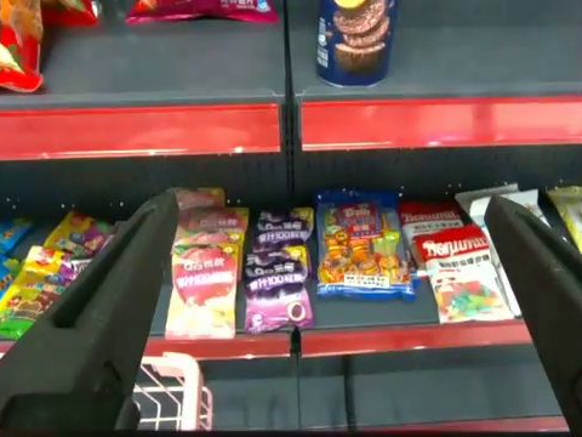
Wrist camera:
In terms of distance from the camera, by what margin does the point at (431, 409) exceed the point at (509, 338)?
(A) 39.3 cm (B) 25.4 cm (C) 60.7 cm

(B)

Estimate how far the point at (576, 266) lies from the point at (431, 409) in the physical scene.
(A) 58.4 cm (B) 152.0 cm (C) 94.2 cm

(C)

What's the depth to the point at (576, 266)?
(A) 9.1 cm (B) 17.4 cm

(A)

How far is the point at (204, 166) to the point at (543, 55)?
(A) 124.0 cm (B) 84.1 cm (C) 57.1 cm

(C)

